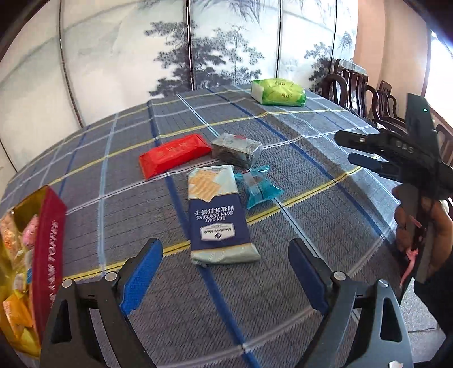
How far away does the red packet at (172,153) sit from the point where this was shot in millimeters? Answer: The camera is 240mm from the red packet at (172,153).
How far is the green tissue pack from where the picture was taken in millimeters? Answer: Approximately 376mm.
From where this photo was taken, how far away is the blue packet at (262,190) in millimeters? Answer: I'd say 182mm.
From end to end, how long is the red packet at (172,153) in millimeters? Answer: I'd put the red packet at (172,153) at 106mm.
